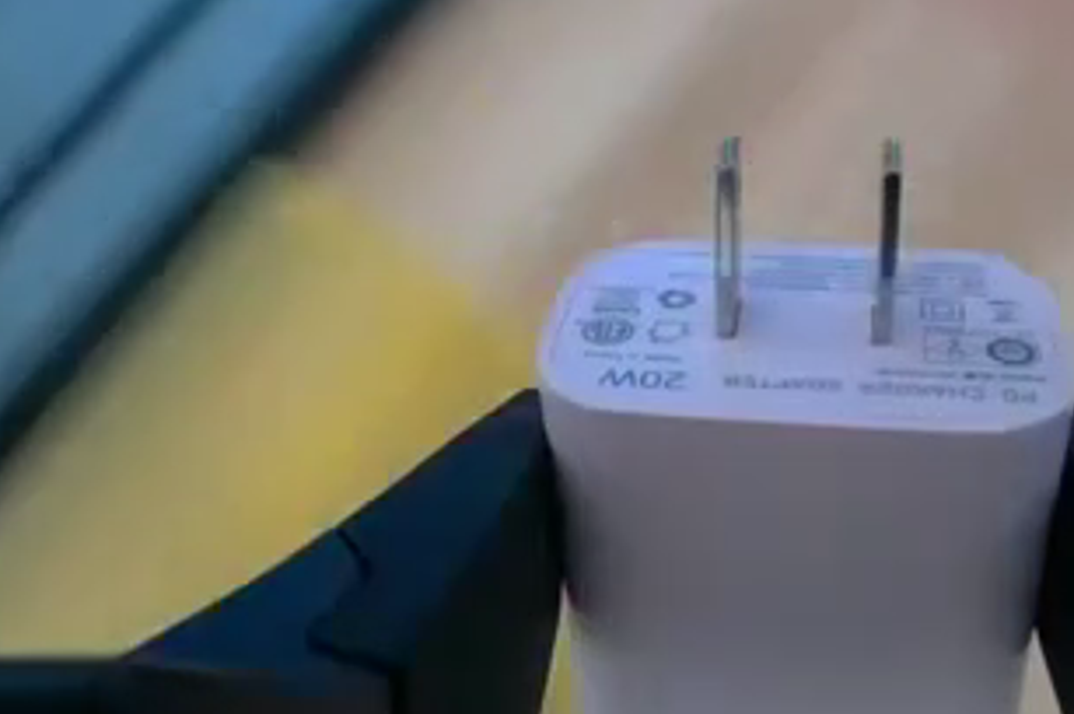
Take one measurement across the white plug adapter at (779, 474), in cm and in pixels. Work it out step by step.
True span ≈ 3.8 cm
Edges: (561, 474), (1058, 474)
Span in the image = 1058 - 561 = 497 px
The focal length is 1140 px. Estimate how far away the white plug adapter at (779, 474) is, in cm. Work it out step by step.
Depth = focal length * true span / span in the image = 1140 * 3.8 / 497 = 8.7 cm
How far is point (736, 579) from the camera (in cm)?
9.0
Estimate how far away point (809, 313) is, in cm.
9.1
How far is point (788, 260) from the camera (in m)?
0.10
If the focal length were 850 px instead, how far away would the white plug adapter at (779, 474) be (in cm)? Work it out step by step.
Depth = focal length * true span / span in the image = 850 * 3.8 / 497 = 6.5 cm
